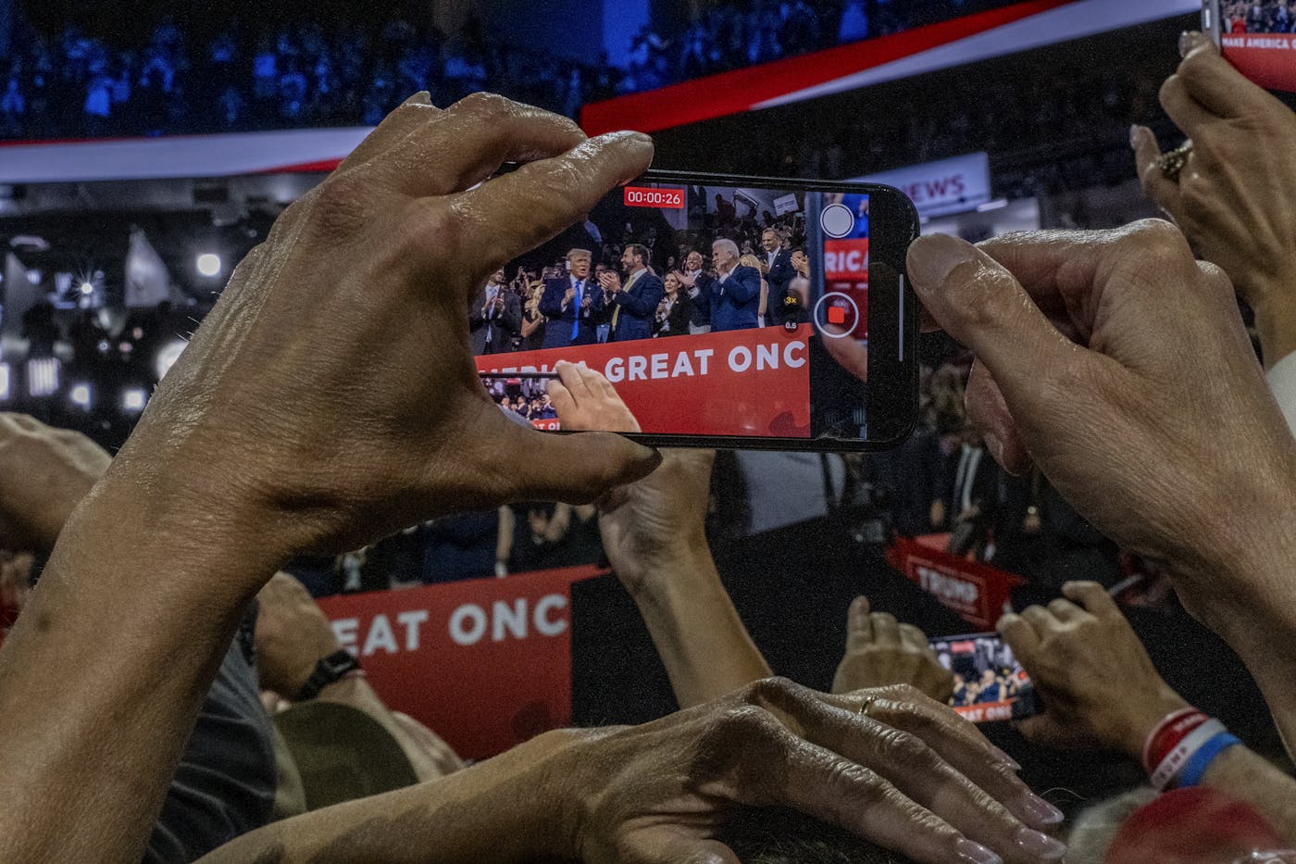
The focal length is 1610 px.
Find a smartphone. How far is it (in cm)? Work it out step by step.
Location: (722, 311)
Endpoints: (473, 307), (916, 316)
Size in pixels = √((916 - 473)² + (316 - 307)²) = 443 px
Physical size ≈ 12.8 cm
Distance from the camera = focal length × physical size / size in pixels = 1610 × 12.8 / 443 = 46.5 cm
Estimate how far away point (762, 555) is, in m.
0.623
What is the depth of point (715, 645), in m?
0.543
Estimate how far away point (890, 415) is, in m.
0.455
